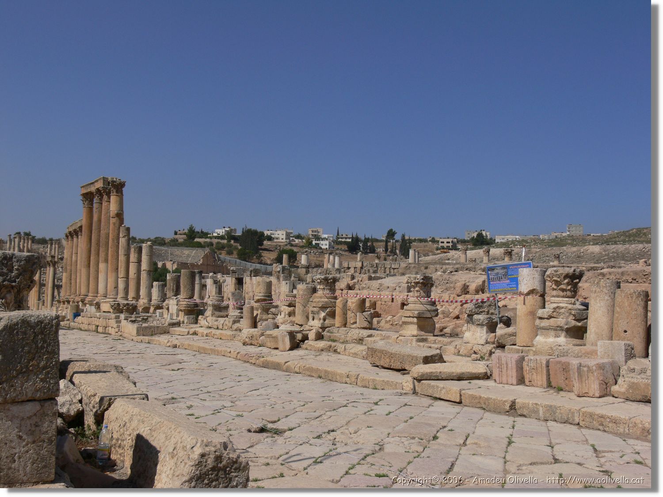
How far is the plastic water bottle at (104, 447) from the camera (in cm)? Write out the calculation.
Edge pixels: (105, 423), (102, 465)
True size: about 32.9 cm
Size in the image = sqrt((105 - 102)^2 + (465 - 423)^2) = 42 px
Focal length: about 740 px
Distance from the camera = focal length * true size / size in the image = 740 * 32.9 / 42 = 579.7 cm
